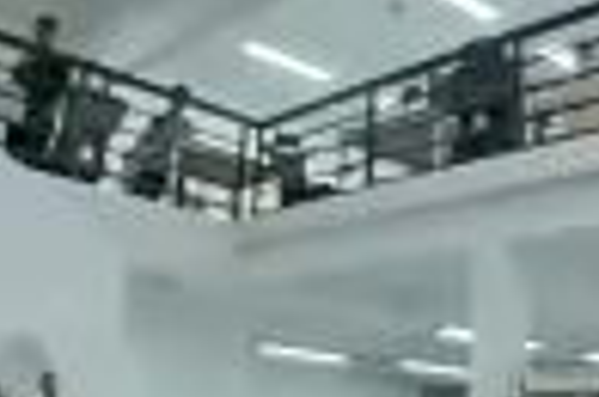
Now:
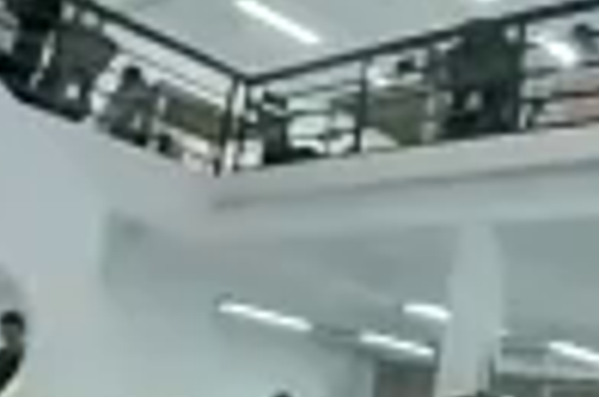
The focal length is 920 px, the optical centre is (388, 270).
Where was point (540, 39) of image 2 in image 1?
[540, 53]
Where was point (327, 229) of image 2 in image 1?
[347, 262]
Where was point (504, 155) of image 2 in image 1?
[511, 173]
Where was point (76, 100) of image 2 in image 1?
[91, 162]
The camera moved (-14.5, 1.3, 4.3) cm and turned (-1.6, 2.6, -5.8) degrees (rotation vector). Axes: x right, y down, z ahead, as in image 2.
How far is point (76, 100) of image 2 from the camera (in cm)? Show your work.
Same point in image 1: (91, 162)
Lens distortion: too large to triangulate
Estimated depth ≈ 696.9 cm
